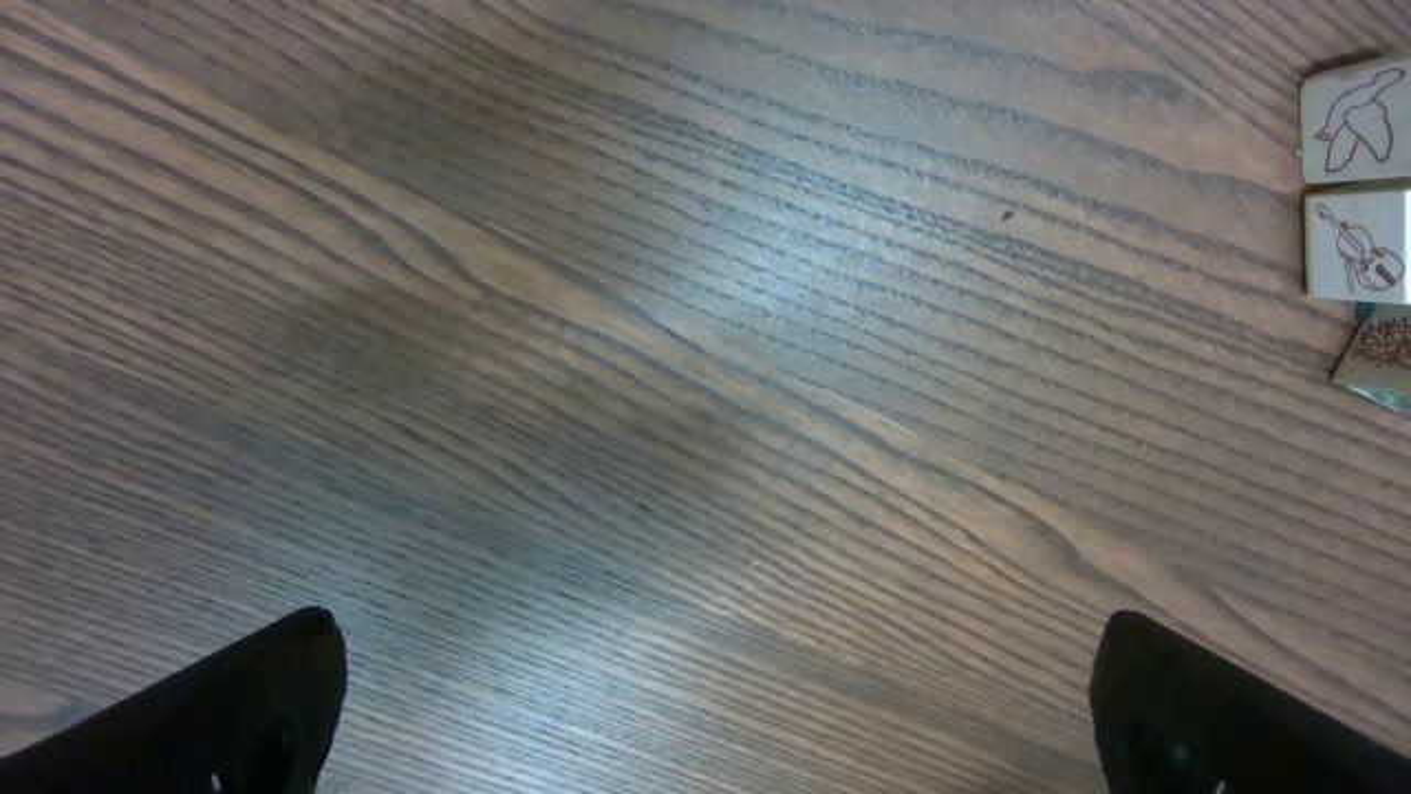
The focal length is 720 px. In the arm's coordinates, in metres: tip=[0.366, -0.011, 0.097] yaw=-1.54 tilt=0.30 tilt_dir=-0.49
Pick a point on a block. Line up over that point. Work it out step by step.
Block: at (1354, 98)
Where the gripper would land: (647, 446)
Gap right in the image ≈ 0.185 m
Gap up in the image ≈ 0.093 m
Image right, in the arm's axes = (cos(yaw), sin(yaw)) = (cos(-1.54), sin(-1.54)) = (0.031, -1.000)
Image up, in the arm's axes = (-sin(yaw), cos(yaw)) = (1.000, 0.031)
Move = gap right * image right + gap up * image up = 0.185 * (0.031, -1.000) + 0.093 * (1.000, 0.031) = (0.099, -0.182) m
Target = tip + move = (0.366, -0.011) + (0.099, -0.182) = (0.465, -0.193) m
Length of the move = sqrt(0.099^2 + (-0.182)^2) = 0.207 m
Lined up already (within 0.02 m)? 0.207 >= 0.02, so no
